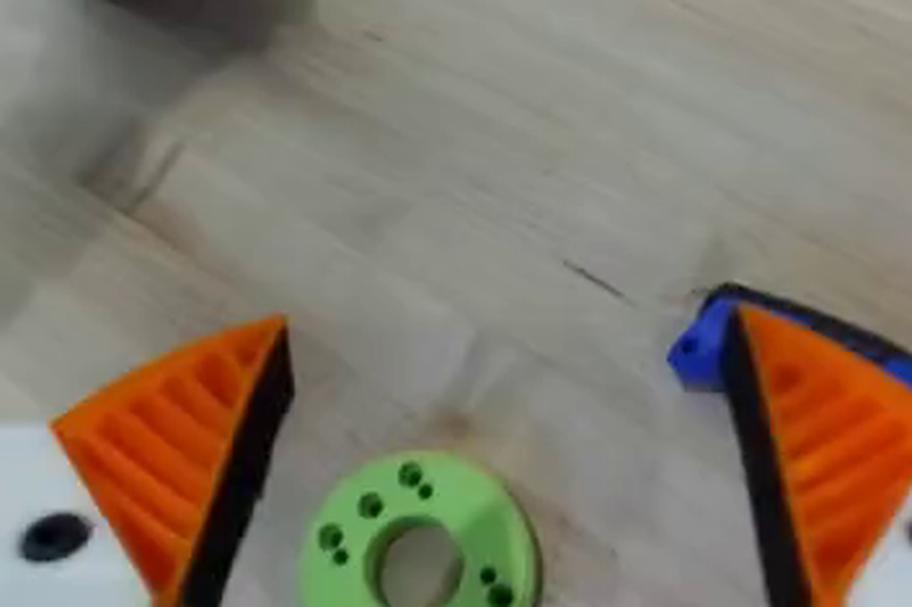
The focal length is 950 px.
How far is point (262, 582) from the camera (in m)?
0.375
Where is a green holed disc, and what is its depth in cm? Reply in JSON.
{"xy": [417, 489], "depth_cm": 35.9}
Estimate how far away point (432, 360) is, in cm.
40.1
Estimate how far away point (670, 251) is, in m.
0.403
